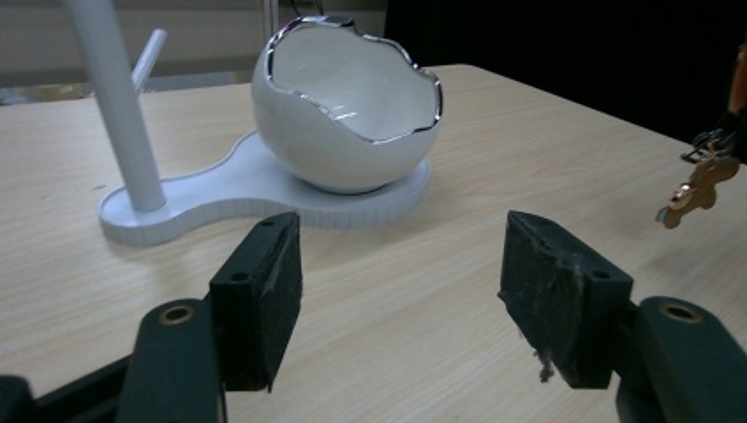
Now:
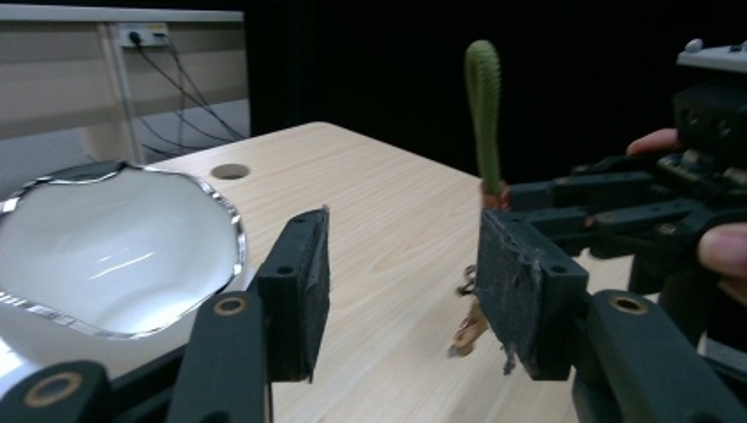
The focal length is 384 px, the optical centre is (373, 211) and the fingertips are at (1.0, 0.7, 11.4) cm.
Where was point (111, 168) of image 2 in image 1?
[345, 20]
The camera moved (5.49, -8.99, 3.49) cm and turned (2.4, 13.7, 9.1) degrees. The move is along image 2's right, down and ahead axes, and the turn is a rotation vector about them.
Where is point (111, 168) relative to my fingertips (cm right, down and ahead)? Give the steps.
In image 1: (345, 20)
Lens distortion: small
With the camera's turn undone = (345, 20) rotated by (-2.4, -13.7, -9.1) degrees = (221, 44)
Parallax in y = 44 - 168 = -124 px
Pixels from centre = 44 - 211 = -167 px
Depth = (focal length · move down - pixels from centre · move ahead) / parallax = (384 · (-8.99) - (-167) · 3.49) / (-124) = (-3452.16 - (-582.83)) / (-124) = -2869.33 / (-124) = 23.1 cm
Right of the camera ≈ -15.9 cm
Down from the camera ≈ -2.7 cm
From the fingertips = (right, down, depth) - fingertips = (-15.9, -2.7, 23.1) - (1.0, 0.7, 11.4) = (-16.9, -3.4, 11.7) cm
Between the fingers? no
